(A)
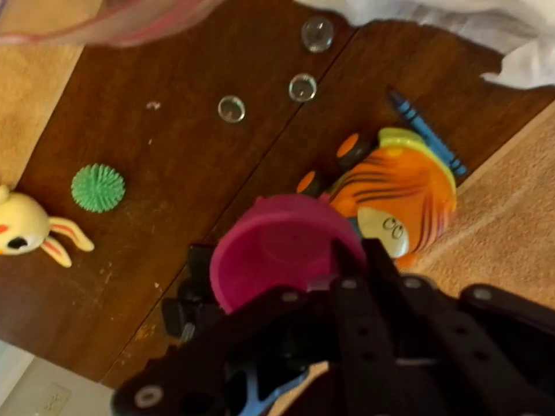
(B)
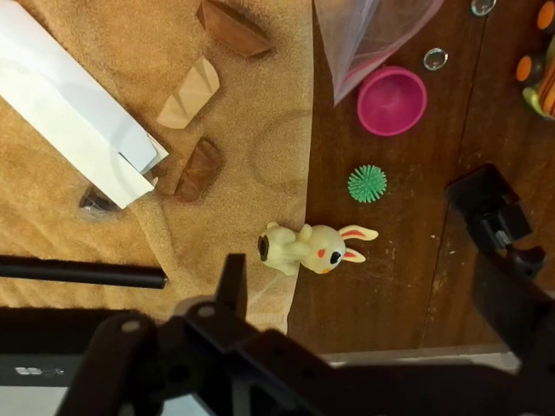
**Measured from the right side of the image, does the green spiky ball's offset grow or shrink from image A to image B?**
shrink

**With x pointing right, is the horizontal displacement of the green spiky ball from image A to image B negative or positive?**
positive

